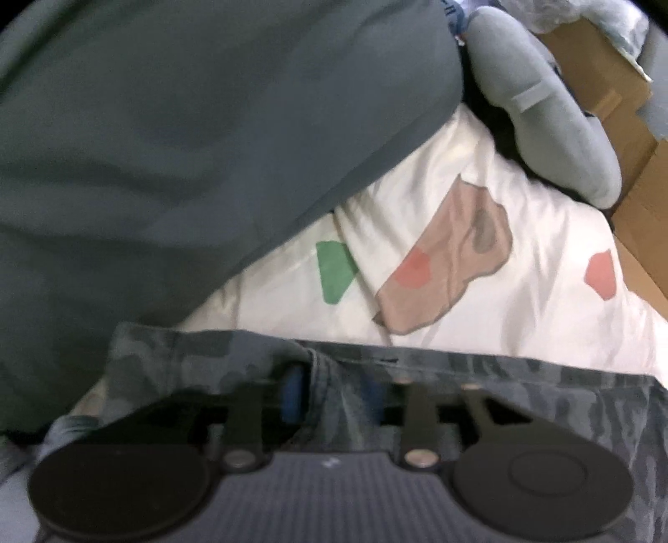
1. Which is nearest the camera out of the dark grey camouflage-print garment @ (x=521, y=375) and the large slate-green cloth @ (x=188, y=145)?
The large slate-green cloth
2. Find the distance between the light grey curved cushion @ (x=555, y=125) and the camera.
7.9 inches
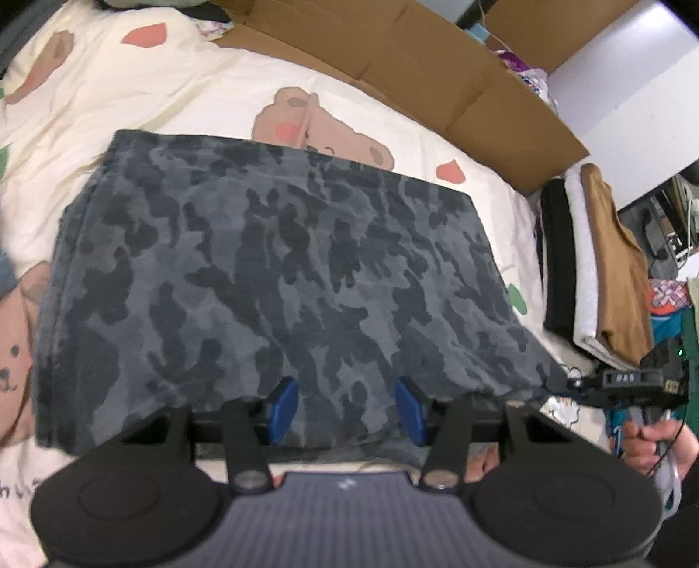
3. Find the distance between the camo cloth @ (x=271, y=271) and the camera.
10.3 inches
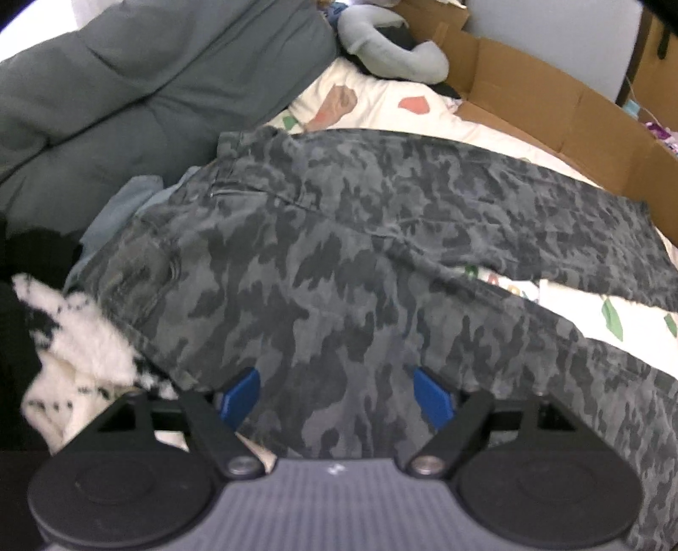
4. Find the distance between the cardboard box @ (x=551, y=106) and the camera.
21.0 inches
